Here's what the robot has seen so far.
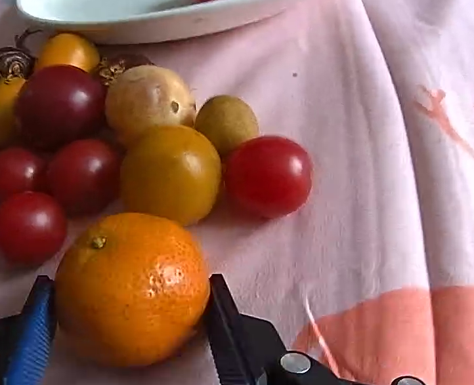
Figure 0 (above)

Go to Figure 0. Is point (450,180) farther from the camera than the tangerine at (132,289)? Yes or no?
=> Yes
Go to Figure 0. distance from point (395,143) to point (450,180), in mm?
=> Around 29mm
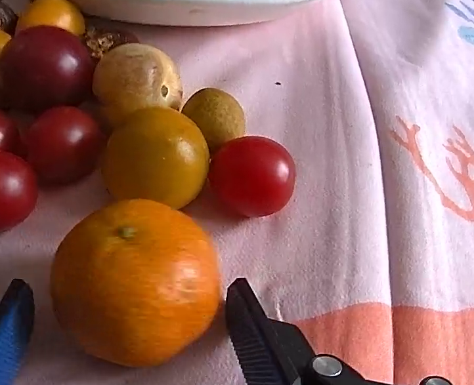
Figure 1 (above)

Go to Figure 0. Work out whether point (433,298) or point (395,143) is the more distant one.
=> Point (395,143)
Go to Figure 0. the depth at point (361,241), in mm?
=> Around 137mm
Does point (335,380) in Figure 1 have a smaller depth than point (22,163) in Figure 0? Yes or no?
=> Yes
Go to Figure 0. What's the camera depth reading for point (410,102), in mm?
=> Around 176mm
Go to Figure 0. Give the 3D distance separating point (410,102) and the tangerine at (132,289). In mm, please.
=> Around 150mm
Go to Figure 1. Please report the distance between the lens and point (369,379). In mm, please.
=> Around 118mm
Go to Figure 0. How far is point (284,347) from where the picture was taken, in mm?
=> Around 89mm
